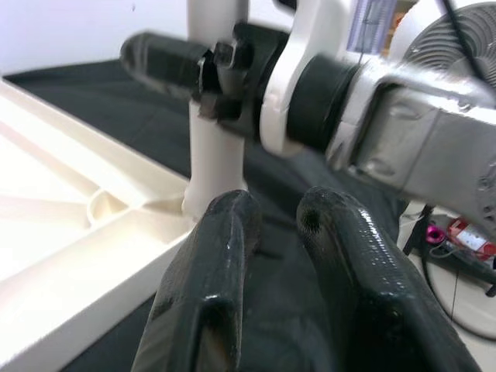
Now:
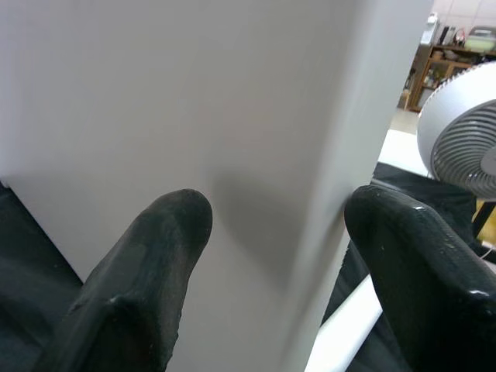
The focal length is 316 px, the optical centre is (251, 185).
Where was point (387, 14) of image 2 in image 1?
out of view
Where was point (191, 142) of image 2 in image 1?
out of view
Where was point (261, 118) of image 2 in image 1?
out of view
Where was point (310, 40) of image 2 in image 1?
out of view
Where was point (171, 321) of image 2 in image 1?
on the gripper
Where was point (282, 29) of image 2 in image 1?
out of view
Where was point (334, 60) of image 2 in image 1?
out of view
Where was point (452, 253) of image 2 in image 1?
on the gripper
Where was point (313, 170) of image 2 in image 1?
out of view
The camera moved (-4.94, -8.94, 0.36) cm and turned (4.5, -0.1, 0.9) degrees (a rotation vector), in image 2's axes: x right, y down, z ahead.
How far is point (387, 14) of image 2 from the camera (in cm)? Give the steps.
Same point in image 1: out of view, so can't triangulate
Depth ≈ 7.3 cm
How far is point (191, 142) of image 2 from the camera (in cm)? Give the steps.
Same point in image 1: out of view, so can't triangulate
Depth ≈ 11.4 cm
